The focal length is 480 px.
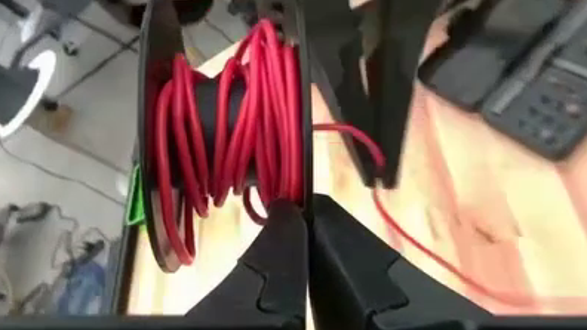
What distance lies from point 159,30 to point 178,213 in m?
0.046

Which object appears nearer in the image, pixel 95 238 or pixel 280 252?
pixel 280 252

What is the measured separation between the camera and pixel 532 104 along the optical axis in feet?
1.493

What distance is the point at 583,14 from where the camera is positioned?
461 mm

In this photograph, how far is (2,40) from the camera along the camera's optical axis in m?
3.435

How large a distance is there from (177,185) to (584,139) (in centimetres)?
42.4

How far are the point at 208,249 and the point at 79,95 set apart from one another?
3054 millimetres

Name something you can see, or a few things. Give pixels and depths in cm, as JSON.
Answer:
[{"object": "black reel", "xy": [148, 62], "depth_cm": 11.2}]

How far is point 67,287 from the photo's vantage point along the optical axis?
7.320ft

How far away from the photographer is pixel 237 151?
11.4cm

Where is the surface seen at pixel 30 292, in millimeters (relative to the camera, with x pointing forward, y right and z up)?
(2422, -1364, -660)

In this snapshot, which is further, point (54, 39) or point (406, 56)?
point (54, 39)

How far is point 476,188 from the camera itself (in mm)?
473

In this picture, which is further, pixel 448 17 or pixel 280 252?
pixel 448 17

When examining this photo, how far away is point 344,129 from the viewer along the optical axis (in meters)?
0.166

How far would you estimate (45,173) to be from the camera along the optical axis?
296.8 cm

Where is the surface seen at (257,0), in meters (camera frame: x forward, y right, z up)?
(0.161, -0.013, 0.056)

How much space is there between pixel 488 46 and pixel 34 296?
251.9 cm
